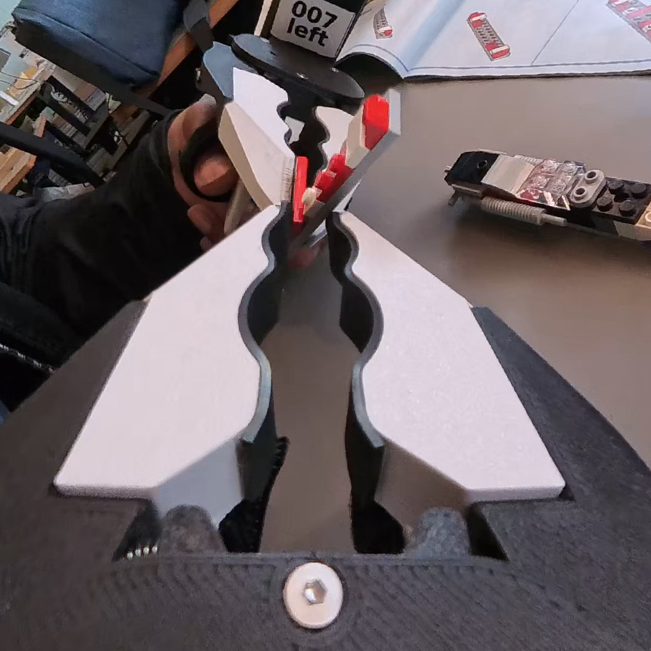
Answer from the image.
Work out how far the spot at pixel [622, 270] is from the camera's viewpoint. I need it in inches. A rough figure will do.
7in
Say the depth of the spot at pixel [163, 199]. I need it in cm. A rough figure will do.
32cm
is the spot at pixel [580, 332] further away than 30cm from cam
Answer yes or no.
no
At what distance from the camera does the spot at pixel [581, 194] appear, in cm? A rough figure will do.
18cm
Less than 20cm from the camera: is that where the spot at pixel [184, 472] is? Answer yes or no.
yes
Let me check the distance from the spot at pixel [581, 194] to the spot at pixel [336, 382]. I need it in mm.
133mm
